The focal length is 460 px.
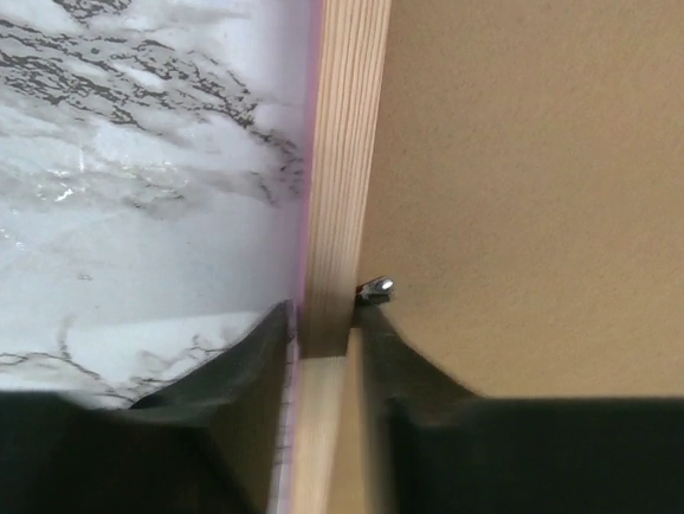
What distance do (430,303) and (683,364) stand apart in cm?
12.9

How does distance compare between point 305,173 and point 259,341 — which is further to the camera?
point 305,173

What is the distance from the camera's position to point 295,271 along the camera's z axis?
152 millimetres

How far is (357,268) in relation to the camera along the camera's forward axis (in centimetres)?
13.6

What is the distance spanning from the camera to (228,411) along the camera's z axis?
0.071 metres

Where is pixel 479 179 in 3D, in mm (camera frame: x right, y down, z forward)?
(41, -23, 138)

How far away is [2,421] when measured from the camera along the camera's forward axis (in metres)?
0.034

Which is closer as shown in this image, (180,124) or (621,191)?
(180,124)

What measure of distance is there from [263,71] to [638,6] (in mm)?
102

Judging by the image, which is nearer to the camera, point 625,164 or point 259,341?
point 259,341

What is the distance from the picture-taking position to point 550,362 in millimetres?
182

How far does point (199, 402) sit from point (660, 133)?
0.497 ft

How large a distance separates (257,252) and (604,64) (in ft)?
0.376

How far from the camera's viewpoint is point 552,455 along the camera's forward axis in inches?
1.26

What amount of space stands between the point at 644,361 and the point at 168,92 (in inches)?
8.12

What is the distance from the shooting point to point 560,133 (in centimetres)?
13.5

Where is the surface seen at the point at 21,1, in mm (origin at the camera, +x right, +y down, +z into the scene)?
(-71, -57, 103)

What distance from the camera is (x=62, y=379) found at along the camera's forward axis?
157 mm

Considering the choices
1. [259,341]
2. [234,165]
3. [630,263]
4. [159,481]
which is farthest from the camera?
[630,263]

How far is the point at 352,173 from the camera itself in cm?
12.2

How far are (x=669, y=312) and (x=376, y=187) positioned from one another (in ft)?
0.439

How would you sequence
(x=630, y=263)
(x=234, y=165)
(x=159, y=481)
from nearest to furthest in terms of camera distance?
(x=159, y=481)
(x=234, y=165)
(x=630, y=263)

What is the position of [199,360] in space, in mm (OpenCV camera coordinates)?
(-50, 36, 163)
